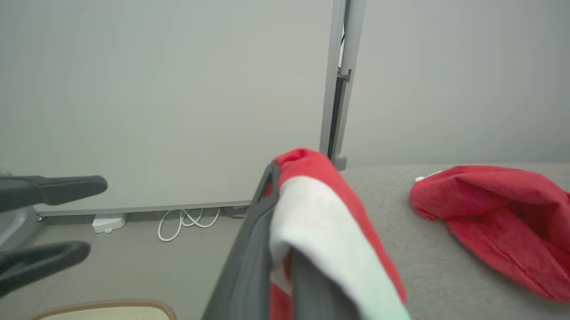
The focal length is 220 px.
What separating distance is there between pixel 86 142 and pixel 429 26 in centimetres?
96.8

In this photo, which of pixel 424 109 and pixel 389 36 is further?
pixel 424 109

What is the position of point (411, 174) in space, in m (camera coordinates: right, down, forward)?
(0.234, 0.029, 0.397)

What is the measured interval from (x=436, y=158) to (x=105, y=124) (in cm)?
103.6

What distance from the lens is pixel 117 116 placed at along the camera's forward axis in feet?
1.853

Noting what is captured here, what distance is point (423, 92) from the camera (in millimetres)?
629

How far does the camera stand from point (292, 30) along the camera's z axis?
51.7 centimetres

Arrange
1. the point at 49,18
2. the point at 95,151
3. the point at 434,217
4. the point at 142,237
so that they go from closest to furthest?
the point at 434,217
the point at 49,18
the point at 95,151
the point at 142,237

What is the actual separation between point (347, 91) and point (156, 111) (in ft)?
1.697

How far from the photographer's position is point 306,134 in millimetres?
654

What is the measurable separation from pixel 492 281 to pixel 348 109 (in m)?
0.506

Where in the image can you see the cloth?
(325, 209)

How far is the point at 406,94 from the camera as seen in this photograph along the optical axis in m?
0.628

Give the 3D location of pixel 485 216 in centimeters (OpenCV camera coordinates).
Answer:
(22.1, 6.4, 23.0)

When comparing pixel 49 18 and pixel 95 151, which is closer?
pixel 49 18

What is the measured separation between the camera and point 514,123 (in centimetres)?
71.5

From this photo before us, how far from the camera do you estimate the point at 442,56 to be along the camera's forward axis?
1.914 feet

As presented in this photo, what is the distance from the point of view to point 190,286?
0.564 meters
